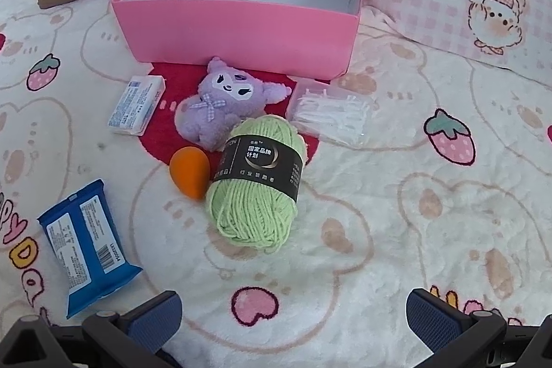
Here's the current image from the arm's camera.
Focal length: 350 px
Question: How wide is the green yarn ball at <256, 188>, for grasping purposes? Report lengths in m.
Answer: Roughly 0.070 metres.

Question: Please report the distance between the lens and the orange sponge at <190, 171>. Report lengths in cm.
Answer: That's 31.0 centimetres.

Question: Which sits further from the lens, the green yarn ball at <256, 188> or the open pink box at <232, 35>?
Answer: The open pink box is further away.

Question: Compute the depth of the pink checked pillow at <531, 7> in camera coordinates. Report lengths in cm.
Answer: 37.3 centimetres from the camera.

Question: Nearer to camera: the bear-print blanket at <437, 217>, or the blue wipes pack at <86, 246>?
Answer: The blue wipes pack, I think.

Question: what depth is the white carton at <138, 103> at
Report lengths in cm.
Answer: Somewhere near 35.3 centimetres.

